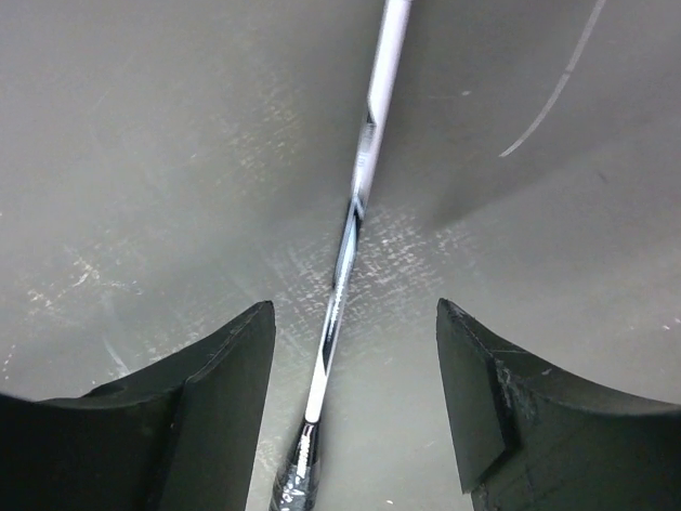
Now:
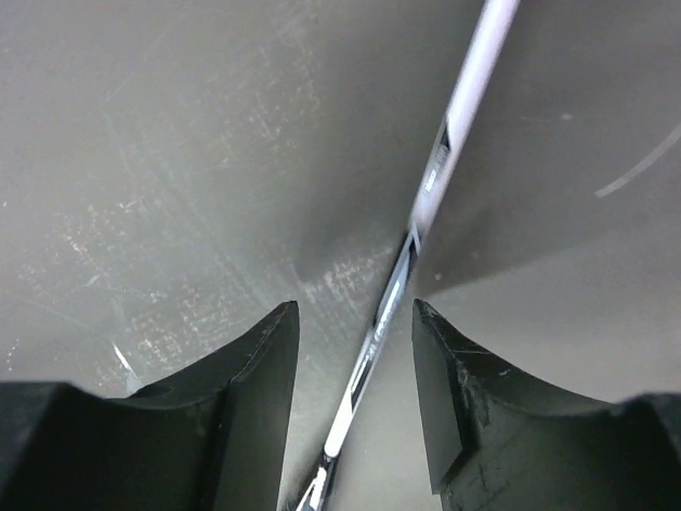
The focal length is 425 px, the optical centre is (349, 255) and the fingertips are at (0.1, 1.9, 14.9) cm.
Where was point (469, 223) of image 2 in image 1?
[403, 190]
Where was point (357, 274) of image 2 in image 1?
[316, 246]
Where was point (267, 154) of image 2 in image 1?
[229, 147]
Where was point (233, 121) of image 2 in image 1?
[197, 121]
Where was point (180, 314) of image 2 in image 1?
[164, 303]
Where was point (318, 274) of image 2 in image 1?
[283, 250]
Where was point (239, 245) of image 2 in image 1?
[212, 231]
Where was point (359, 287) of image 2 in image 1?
[319, 258]
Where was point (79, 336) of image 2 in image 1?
[72, 335]
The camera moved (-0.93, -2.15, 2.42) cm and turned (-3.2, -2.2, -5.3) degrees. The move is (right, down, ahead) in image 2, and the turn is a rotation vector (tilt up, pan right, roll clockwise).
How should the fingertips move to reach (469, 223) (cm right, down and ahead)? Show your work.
In image 1: (403, 190)
Lens distortion: small
Corrected for the turn = (403, 190) rotated by (3.2, 2.2, 5.3) degrees = (427, 171)
Disparity in y = 171 − 223 = -52 px
Pixels from centre = 171 − 255 = -84 px
Depth = (focal length × move down − pixels from centre × move ahead) ÷ disparity = (425 × (-2.15) − (-84) × 2.42) ÷ (-52) = (-913.75 − (-203.28)) ÷ (-52) = -710.47 ÷ (-52) = 13.7 cm
Right of the camera = (x − centre x) × depth ÷ focal length = (469 − 349) × 13.7 ÷ 425 = 3.9 cm
Down from the camera = (y − centre y) × depth ÷ focal length = (223 − 255) × 13.7 ÷ 425 = -1.0 cm
From the fingertips = (right, down, depth) − fingertips = (3.9, -1.0, 13.7) − (0.1, 1.9, 14.9) = (3.8, -2.9, -1.2) cm
Between the fingers? no
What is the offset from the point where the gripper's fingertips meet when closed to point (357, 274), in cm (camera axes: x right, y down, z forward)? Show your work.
In image 1: (316, 246)
Lens distortion: small
Corrected for the turn = (316, 246) rotated by (3.2, 2.2, 5.3) degrees = (334, 220)
Disparity in y = 220 − 274 = -54 px
Pixels from centre = 220 − 255 = -35 px
Depth = (focal length × move down − pixels from centre × move ahead) ÷ disparity = (425 × (-2.15) − (-35) × 2.42) ÷ (-54) = (-913.75 − (-84.7)) ÷ (-54) = -829.05 ÷ (-54) = 15.4 cm
Right of the camera = (x − centre x) × depth ÷ focal length = (357 − 349) × 15.4 ÷ 425 = 0.3 cm
Down from the camera = (y − centre y) × depth ÷ focal length = (274 − 255) × 15.4 ÷ 425 = 0.7 cm
From the fingertips = (right, down, depth) − fingertips = (0.3, 0.7, 15.4) − (0.1, 1.9, 14.9) = (0.2, -1.2, 0.5) cm
Between the fingers? maybe
